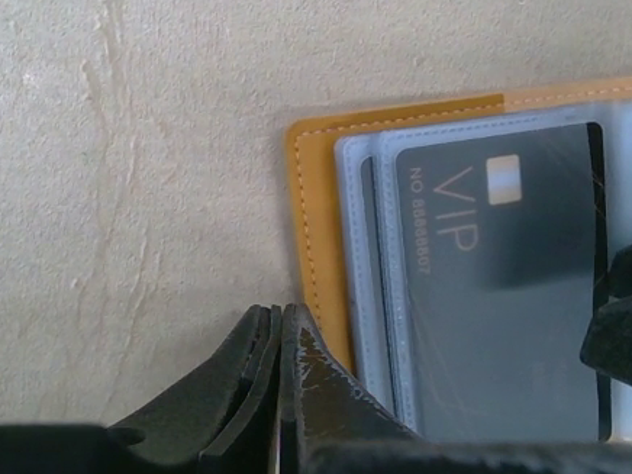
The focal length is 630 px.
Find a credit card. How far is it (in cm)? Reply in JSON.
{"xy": [490, 183], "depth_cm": 14.8}
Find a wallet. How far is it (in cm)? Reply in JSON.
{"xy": [596, 161], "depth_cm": 15.1}
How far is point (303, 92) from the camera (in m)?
0.15
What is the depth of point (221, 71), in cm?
14.3
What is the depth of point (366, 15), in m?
0.15
